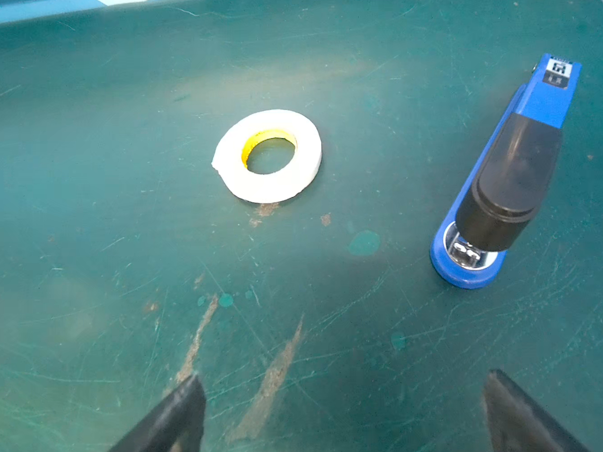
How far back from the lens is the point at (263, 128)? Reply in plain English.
Somewhere near 0.223 m.

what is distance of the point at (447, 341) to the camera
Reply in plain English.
About 0.147 m from the camera.

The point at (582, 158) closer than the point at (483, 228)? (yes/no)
no

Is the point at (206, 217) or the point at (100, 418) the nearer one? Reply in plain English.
The point at (100, 418) sits closer.

